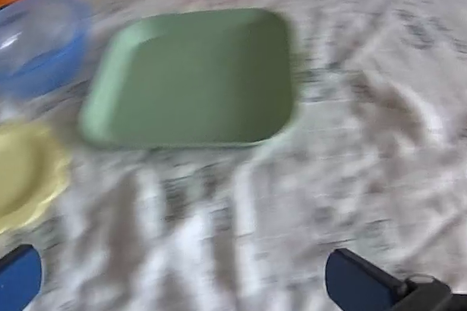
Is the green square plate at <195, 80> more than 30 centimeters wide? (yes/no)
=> No.
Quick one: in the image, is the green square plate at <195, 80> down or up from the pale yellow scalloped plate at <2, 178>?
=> Up.
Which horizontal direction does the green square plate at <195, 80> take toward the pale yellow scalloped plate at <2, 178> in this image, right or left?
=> Left.
